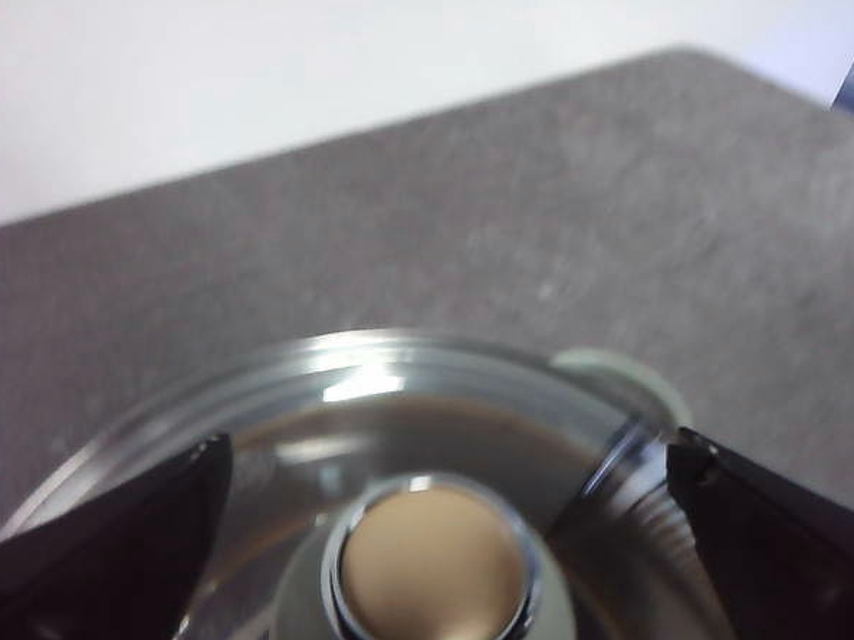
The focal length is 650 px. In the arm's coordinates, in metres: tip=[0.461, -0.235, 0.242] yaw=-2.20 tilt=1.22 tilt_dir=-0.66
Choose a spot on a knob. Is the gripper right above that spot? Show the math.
Knob: at (430, 573)
Spot straight below the gripper: (443, 534)
Error right in the image ≈ -0.003 m
Error up in the image ≈ -0.010 m
Image right, in the arm's axes = (cos(yaw), sin(yaw)) = (cos(-2.20), sin(-2.20)) = (-0.589, -0.808)
Image up, in the arm's axes = (-sin(yaw), cos(yaw)) = (0.808, -0.589)
Move = error right × image right + error up × image up = -0.003 × (-0.589, -0.808) + (-0.010) × (0.808, -0.589) = (-0.006, 0.008) m
Goal = tip + move = (0.461, -0.235) + (-0.006, 0.008) = (0.455, -0.227) m
Distance to move = √((-0.006)² + 0.008²) = 0.010 m
Lined up (within 0.02 m)? 0.010 < 0.02, so yes
